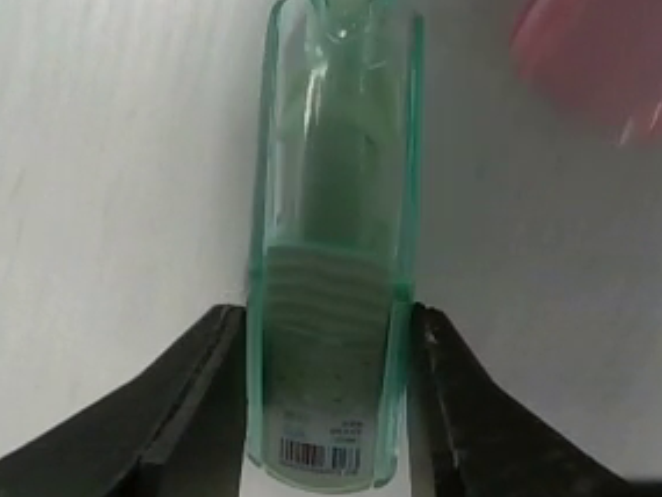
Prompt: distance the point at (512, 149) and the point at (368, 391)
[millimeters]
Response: 44 mm

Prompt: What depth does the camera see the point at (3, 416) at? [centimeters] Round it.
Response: 18 cm

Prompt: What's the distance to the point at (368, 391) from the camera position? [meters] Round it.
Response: 0.14 m

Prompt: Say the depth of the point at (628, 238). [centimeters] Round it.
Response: 15 cm

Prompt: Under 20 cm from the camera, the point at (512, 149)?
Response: Yes

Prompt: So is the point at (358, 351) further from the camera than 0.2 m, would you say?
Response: No

